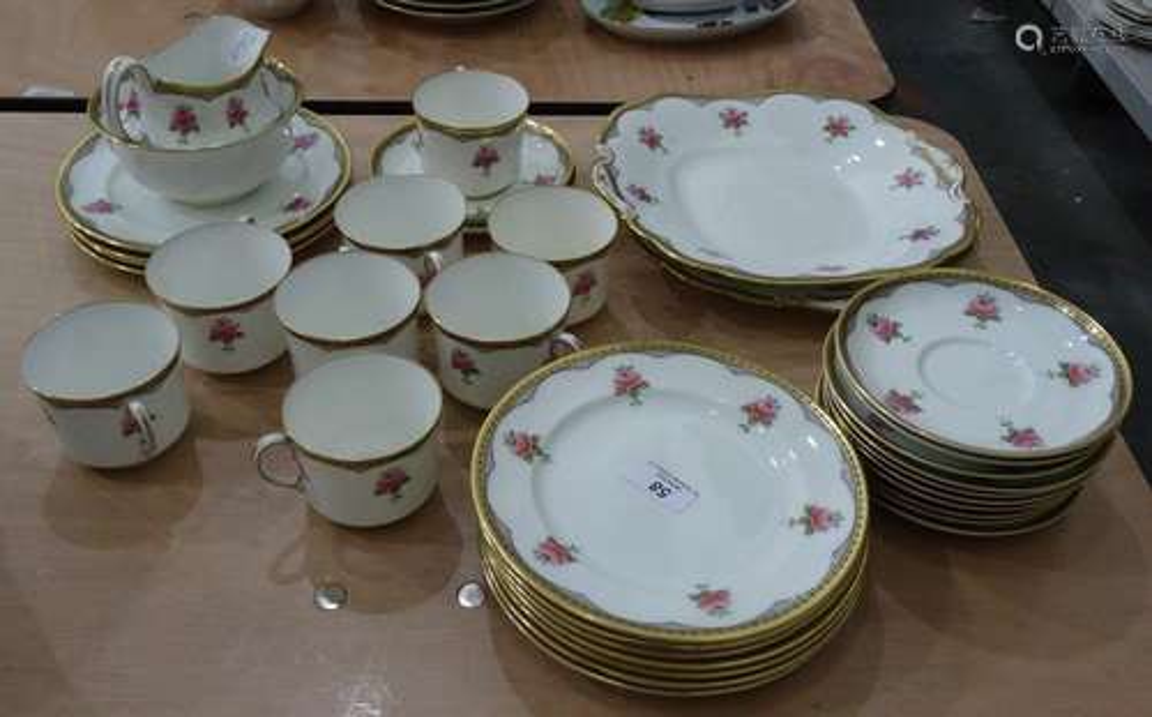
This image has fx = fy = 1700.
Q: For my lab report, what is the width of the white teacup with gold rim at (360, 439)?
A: 8.5 cm
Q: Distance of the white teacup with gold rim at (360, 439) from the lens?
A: 78.9 cm
